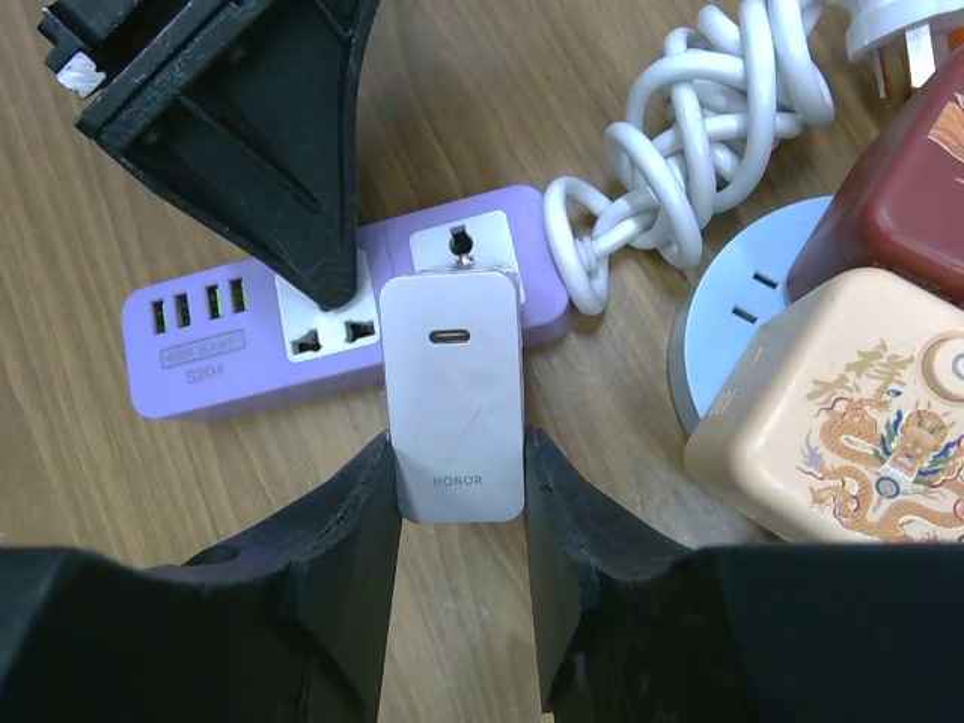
Do you know how wide the white charger is? [cm] No need to be exact.
3
What depth would a depth sensor at the camera report for the cream dragon-printed cube socket? [cm] No need to be exact.
11
Please estimate the real-world length of the white charger, taking its longest visible dimension. [cm] No need to be exact.
6
